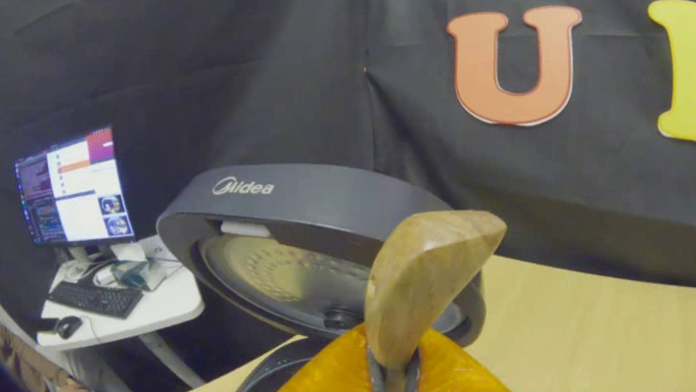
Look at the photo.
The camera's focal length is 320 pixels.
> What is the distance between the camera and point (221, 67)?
919 mm
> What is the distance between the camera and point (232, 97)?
966 mm
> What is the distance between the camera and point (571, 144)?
530 mm
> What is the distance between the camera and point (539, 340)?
402 mm
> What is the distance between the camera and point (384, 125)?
963 mm
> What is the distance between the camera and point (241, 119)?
969 mm
